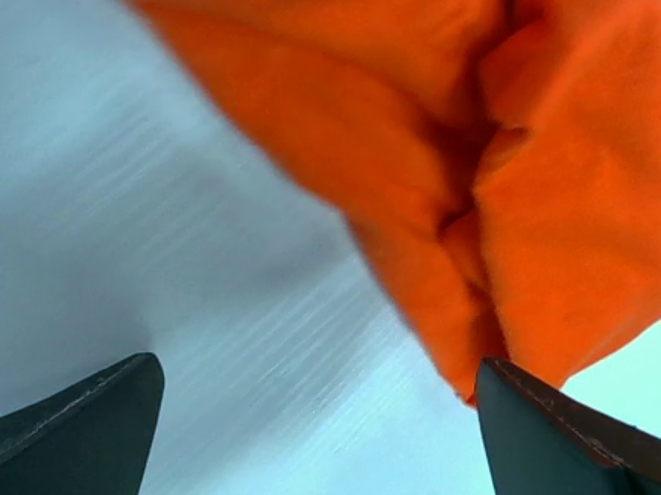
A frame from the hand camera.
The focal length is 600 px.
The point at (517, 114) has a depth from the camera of 0.133 metres.
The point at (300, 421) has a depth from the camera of 0.188 metres.
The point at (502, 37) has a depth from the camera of 0.141 metres.
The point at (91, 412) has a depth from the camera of 0.109 metres.
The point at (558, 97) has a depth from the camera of 0.132 metres.
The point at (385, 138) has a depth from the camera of 0.152 metres.
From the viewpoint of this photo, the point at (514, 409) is 0.117 metres away.
